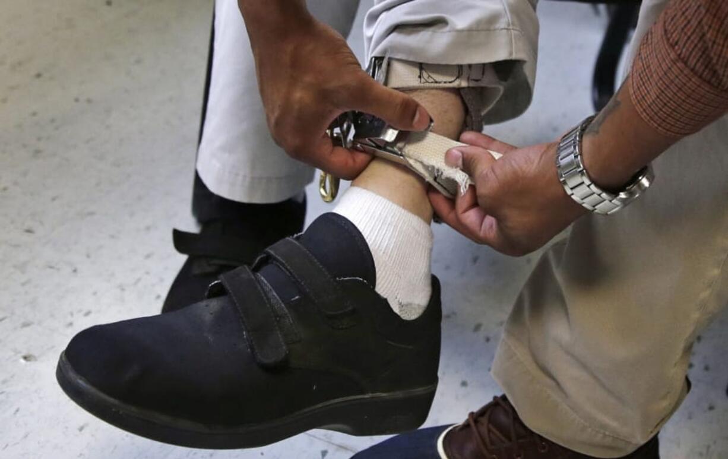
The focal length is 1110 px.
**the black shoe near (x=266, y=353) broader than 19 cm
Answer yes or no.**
no

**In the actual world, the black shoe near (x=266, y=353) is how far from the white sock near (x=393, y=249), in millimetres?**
134 mm

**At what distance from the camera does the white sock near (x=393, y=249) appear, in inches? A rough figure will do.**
35 in

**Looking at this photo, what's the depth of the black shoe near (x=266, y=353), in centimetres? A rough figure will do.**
82 cm

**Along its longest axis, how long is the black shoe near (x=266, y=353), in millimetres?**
287 mm

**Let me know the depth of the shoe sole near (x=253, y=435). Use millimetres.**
842 mm

